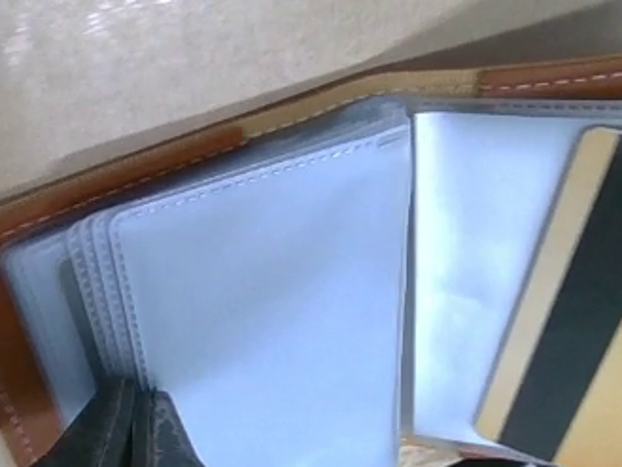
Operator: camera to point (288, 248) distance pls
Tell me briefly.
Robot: Close to 14.3 cm.
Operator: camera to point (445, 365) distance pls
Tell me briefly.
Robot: Close to 17.6 cm.
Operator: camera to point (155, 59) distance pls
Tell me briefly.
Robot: Close to 12.8 cm.
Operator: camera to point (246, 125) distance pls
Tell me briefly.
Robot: Close to 14.0 cm.
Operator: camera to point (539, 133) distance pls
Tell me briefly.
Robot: Close to 14.5 cm.
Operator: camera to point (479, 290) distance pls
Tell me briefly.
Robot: Close to 16.5 cm.
